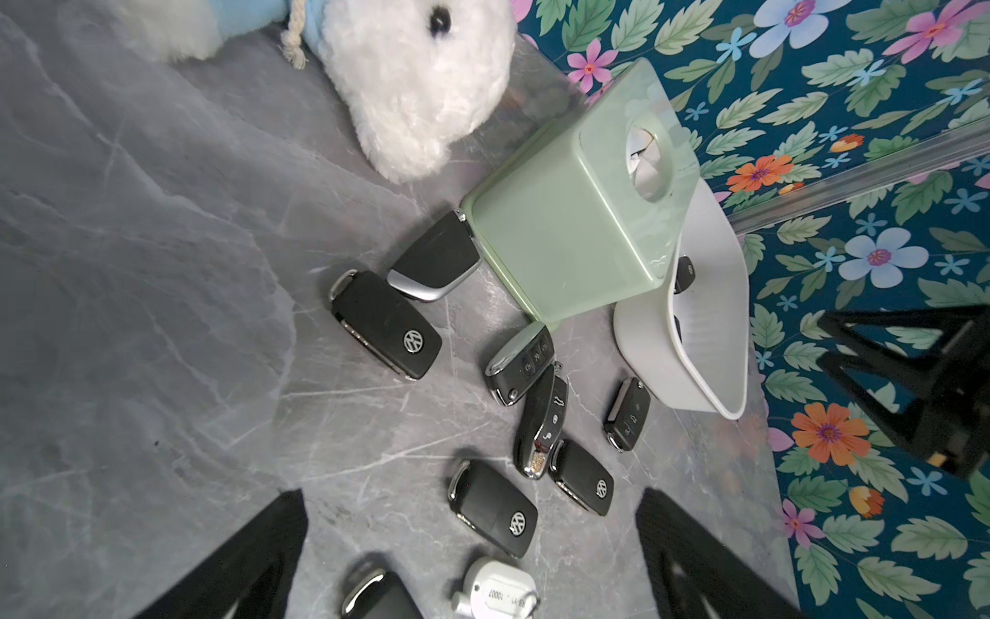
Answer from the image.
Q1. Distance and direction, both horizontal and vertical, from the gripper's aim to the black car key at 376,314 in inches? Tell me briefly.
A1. I'd say 2.2 inches to the left and 0.0 inches up.

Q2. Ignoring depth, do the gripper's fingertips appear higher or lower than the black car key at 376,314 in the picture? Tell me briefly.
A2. In the picture, the gripper's fingertips appear lower than the black car key at 376,314.

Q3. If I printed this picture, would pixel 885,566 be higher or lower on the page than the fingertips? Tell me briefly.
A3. Pixel 885,566 is lower in the picture.

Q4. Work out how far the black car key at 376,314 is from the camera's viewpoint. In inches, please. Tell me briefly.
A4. Maybe 7.5 inches.

